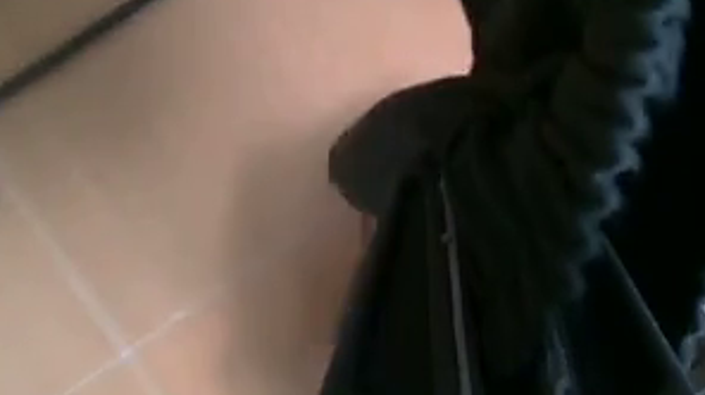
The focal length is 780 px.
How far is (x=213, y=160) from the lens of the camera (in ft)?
4.14

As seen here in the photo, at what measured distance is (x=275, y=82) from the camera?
1.27 meters

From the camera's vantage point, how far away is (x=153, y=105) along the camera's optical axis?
1.26 meters

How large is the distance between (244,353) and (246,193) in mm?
252

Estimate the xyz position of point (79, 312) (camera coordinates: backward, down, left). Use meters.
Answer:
(-1.253, 0.180, 0.421)

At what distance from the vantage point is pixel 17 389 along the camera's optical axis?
124.7cm

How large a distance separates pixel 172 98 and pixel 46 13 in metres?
0.24

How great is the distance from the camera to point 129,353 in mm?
1249

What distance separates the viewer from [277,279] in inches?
49.39

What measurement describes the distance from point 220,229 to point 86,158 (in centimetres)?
23.6

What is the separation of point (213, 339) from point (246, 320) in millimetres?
60

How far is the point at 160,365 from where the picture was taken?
4.092 feet

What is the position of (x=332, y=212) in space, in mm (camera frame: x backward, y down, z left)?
(-1255, 24, 29)

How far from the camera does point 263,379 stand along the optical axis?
1245 mm

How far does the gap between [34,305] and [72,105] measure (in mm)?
318

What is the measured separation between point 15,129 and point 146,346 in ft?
1.30

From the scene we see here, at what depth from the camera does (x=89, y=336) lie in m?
1.25

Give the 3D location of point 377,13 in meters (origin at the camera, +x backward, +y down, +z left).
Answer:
(-1.269, -0.300, -0.044)
